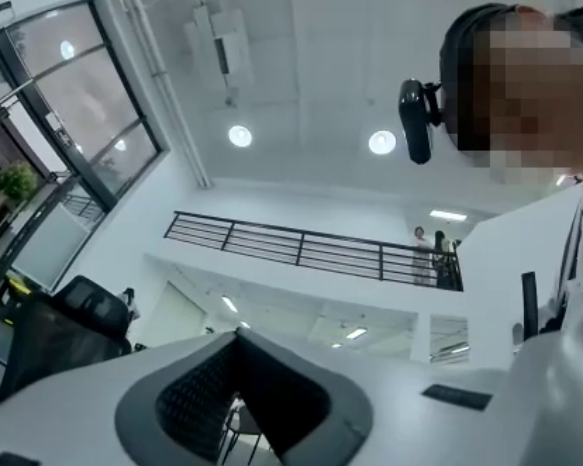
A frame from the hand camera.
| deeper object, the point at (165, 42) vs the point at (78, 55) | the point at (165, 42) |
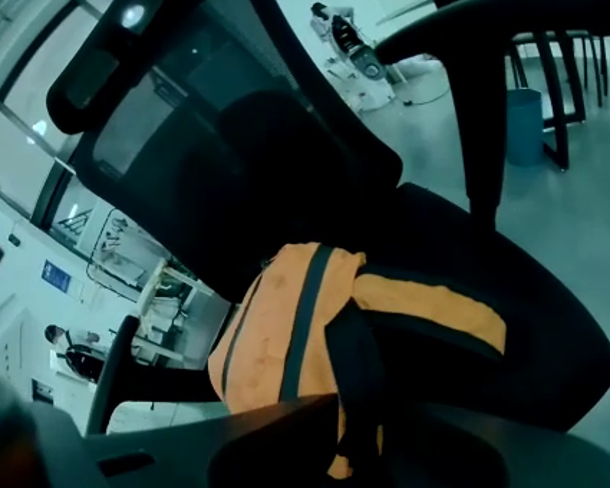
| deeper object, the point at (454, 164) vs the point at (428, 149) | the point at (428, 149) |
